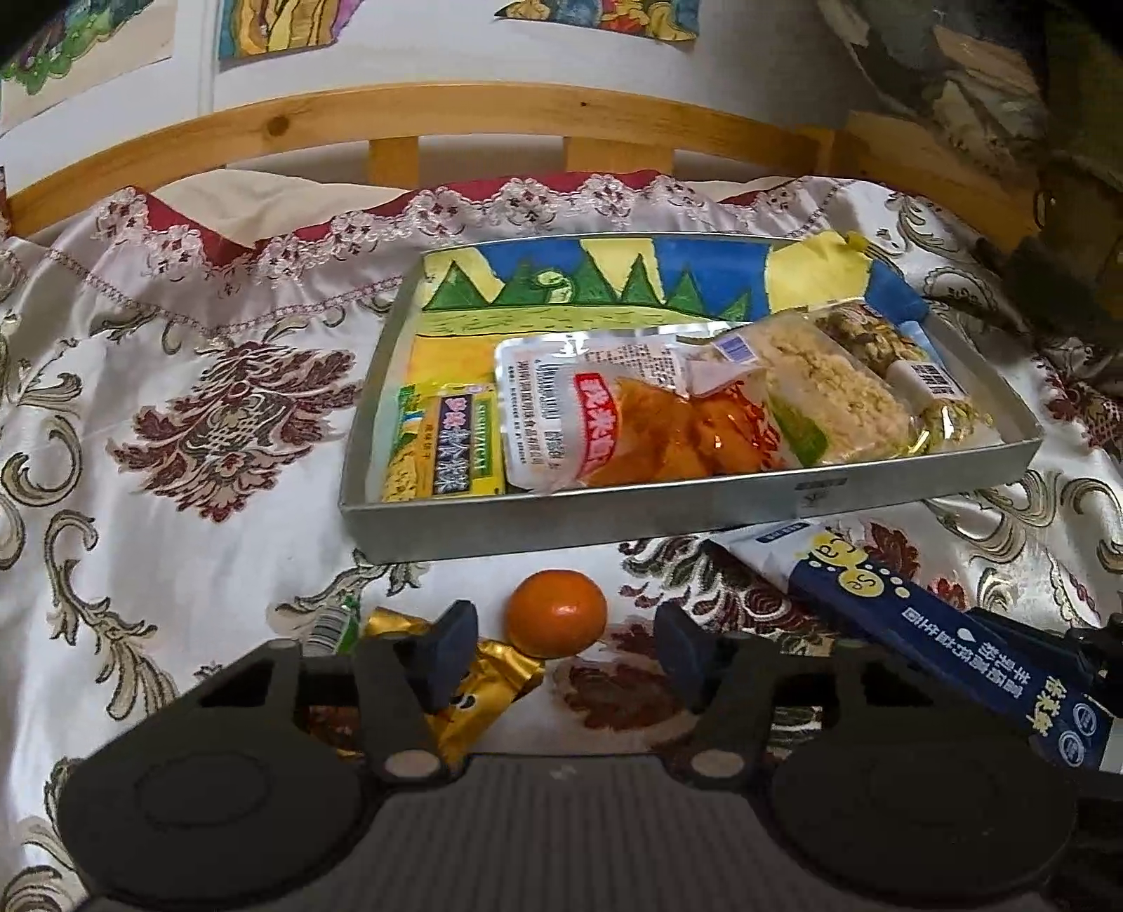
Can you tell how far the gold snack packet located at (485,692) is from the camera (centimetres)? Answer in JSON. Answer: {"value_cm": 15.3}
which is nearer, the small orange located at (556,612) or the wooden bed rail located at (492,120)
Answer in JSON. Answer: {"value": "small orange"}
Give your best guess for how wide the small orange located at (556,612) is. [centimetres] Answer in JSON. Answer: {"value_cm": 3.4}
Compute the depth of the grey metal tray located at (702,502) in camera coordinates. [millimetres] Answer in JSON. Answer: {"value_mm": 188}
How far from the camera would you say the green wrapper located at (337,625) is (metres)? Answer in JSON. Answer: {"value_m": 0.166}
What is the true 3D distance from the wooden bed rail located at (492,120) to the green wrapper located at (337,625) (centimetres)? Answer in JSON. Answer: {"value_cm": 44.6}
